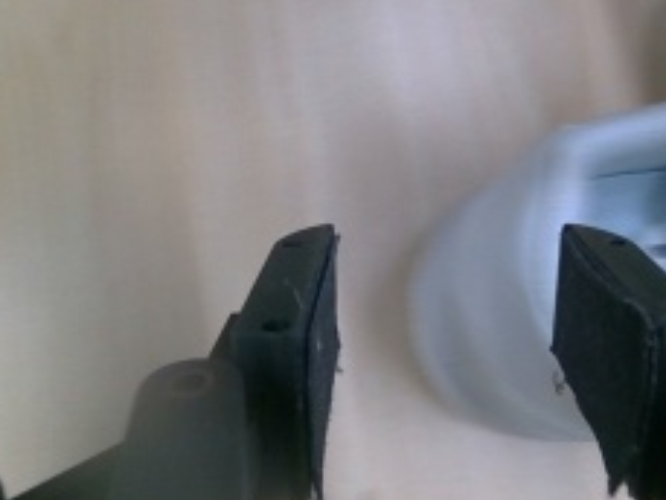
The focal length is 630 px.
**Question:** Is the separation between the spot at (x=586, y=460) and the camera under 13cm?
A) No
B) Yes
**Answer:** A) No

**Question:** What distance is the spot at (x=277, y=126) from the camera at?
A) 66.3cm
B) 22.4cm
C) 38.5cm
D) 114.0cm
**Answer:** B) 22.4cm

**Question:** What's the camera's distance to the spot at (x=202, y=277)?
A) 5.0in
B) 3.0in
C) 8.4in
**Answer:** C) 8.4in

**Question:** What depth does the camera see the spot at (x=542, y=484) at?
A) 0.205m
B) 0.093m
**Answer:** A) 0.205m

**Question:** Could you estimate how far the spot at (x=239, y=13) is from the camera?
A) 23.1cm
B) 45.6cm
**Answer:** A) 23.1cm

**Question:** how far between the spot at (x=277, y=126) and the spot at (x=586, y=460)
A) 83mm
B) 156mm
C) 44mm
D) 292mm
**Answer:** B) 156mm

